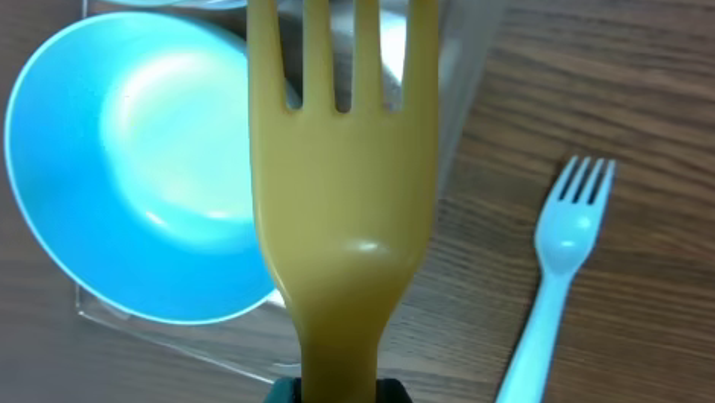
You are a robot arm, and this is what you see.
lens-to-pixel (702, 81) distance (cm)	19.8
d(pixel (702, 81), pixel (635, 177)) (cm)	4.3
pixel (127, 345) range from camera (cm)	29.3
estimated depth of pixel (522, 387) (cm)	24.6
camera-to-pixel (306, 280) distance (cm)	8.1
